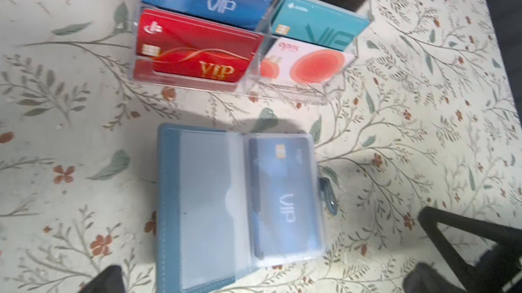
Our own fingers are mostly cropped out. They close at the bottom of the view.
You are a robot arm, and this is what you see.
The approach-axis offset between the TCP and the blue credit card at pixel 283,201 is 119 mm.
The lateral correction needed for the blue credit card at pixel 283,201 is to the right.
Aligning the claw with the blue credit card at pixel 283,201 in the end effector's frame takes 17 mm to the right and 76 mm down.
